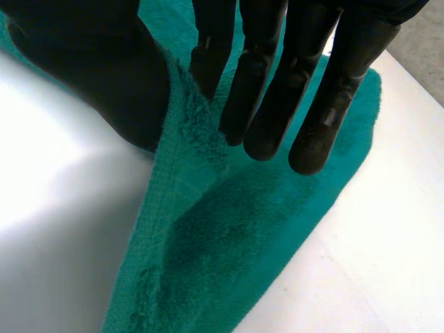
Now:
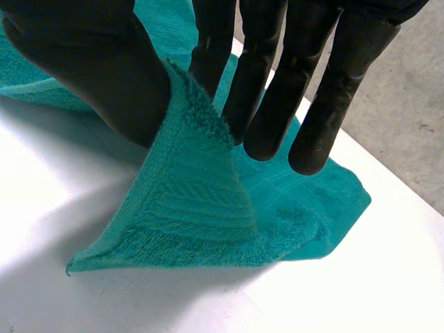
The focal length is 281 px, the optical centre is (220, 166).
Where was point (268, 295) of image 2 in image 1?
[359, 269]
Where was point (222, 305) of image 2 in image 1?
[318, 268]
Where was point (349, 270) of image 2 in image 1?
[440, 267]
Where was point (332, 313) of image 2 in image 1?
[418, 301]
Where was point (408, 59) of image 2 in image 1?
out of view
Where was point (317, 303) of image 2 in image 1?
[403, 288]
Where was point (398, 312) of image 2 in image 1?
out of view
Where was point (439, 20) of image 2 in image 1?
out of view
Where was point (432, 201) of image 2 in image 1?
out of view
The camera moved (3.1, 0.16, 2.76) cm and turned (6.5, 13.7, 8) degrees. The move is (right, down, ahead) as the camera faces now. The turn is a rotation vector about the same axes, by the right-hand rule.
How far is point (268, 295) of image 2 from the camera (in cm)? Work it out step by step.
Same point in image 1: (359, 269)
Lens distortion: small
Corrected for the turn = (359, 269) rotated by (-6.5, -13.7, -8) degrees = (301, 280)
Disparity in x = 301 - 268 = 33 px
Pixels from centre = 301 - 220 = 81 px
Depth = (focal length × move right - pixels from centre × move ahead) / disparity = (281 × 3.1 - 81 × 2.76) / 33 = (871.1 - 223.56) / 33 = 647.54 / 33 = 19.6 cm
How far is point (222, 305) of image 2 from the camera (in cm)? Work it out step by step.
Same point in image 1: (318, 268)
Lens distortion: small
Corrected for the turn = (318, 268) rotated by (-6.5, -13.7, -8) degrees = (265, 288)
Disparity in x = 265 - 222 = 43 px
Pixels from centre = 265 - 220 = 45 px
Depth = (focal length × move right - pixels from centre × move ahead) / disparity = (281 × 3.1 - 45 × 2.76) / 43 = (871.1 - 124.2) / 43 = 746.9 / 43 = 17.4 cm
